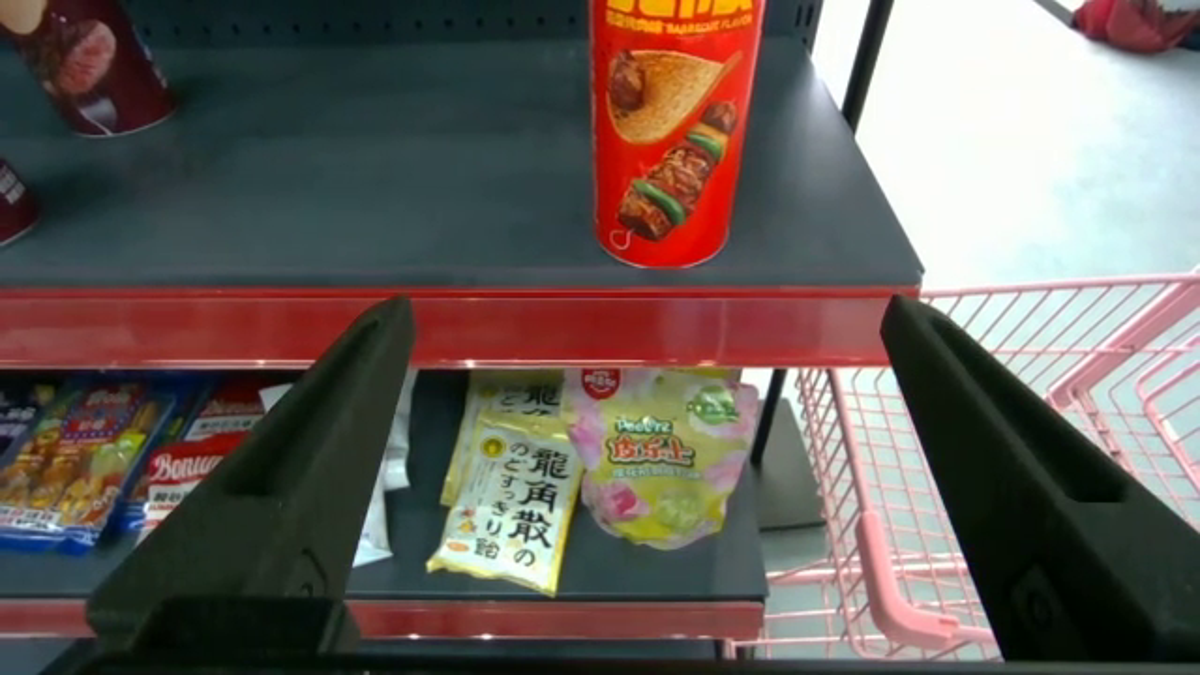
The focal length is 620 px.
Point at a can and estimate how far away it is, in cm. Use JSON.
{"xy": [672, 45], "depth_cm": 21.5}
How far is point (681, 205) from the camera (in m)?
0.260
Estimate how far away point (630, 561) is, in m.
0.614
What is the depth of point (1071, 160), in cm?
204.5
